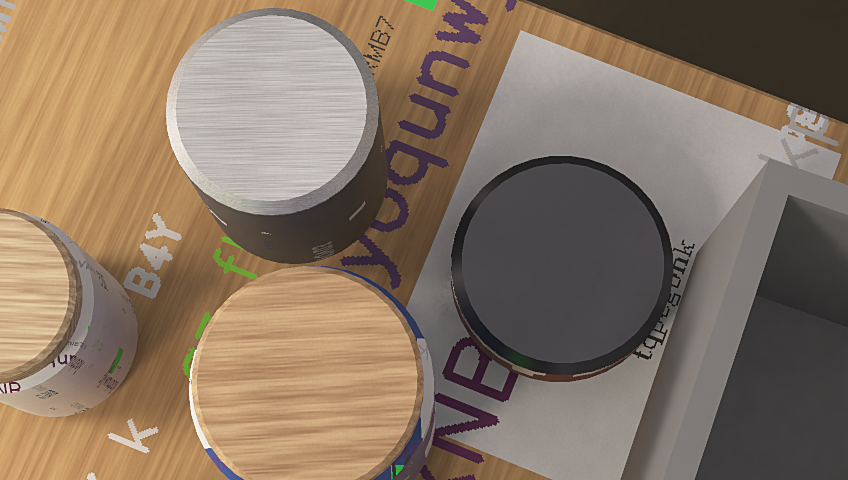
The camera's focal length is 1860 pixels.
distance camera to the can seen at column 280, row 134:
63.9 centimeters
camera depth of point column 473, row 154:
75.0 centimeters
camera depth of the jar seen at column 313, row 381:
59.3 centimeters
